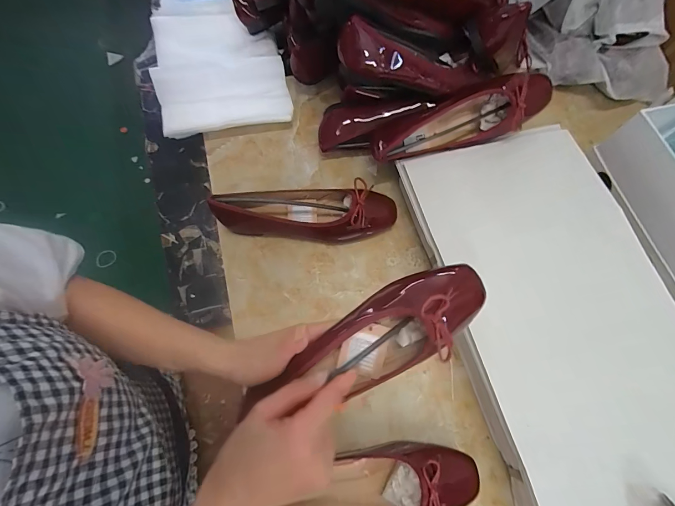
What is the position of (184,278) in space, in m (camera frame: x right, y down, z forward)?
(-0.220, 0.037, 0.483)

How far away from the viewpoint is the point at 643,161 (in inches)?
18.60

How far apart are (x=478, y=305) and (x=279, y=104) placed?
0.428 m

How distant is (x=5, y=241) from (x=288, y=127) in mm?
401

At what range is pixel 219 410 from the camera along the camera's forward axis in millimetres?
420

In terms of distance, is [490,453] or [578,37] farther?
[578,37]

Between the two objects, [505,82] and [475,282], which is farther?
[505,82]

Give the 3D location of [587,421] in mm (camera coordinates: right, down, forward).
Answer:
(295, 199, 401)

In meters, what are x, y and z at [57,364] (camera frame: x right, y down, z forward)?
(-0.192, 0.077, 0.231)

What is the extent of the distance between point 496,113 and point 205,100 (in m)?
0.435

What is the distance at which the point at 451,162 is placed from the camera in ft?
1.593

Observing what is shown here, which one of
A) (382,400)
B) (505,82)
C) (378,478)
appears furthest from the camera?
(505,82)

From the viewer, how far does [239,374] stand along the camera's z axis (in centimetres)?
30.5

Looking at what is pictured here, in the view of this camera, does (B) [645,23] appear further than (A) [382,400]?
Yes

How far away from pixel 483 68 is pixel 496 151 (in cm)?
12.1

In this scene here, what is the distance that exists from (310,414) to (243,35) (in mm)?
681

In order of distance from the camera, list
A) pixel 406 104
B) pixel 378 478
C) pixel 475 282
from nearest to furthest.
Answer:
pixel 475 282 → pixel 378 478 → pixel 406 104

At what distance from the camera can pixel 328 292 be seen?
1.566 ft

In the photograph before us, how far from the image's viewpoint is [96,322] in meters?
0.335

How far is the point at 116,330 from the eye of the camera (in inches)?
13.08

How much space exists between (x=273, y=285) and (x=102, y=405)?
24.7 cm

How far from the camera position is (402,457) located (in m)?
0.370

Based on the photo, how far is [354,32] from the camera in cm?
44.2
